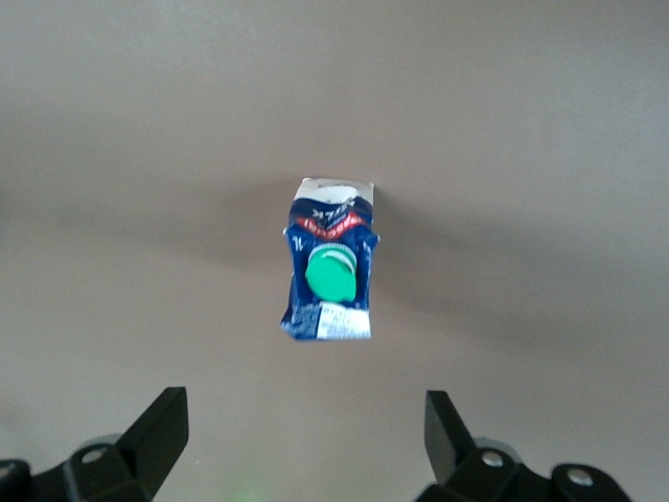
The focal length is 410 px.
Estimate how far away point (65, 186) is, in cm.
44.4
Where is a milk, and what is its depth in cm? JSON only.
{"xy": [331, 274], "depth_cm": 24.5}
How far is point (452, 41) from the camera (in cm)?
37.6
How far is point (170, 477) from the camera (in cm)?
58.0
